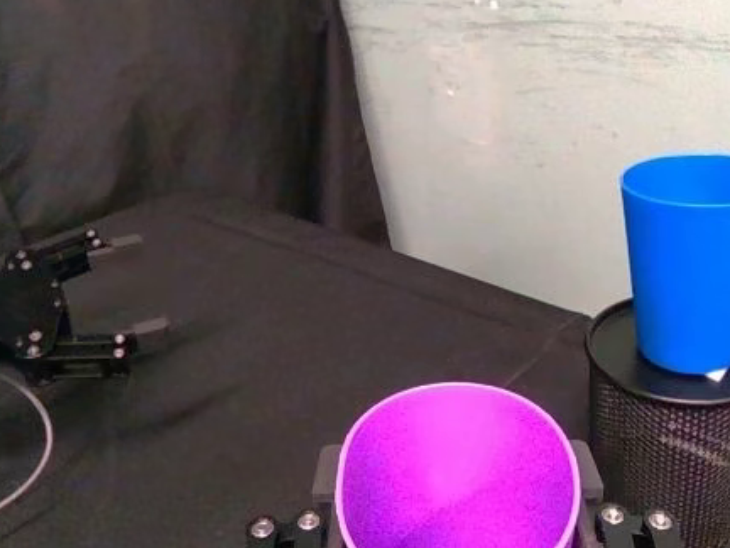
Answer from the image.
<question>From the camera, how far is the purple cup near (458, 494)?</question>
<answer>16.8 cm</answer>
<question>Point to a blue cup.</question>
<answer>(703, 259)</answer>
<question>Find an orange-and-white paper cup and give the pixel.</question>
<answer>The camera can't see the orange-and-white paper cup from here.</answer>
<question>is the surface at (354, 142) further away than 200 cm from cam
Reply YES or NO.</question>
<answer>NO</answer>
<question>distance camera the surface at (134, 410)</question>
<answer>48.2 cm</answer>
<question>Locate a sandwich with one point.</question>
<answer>I don't see the sandwich anywhere in the frame.</answer>
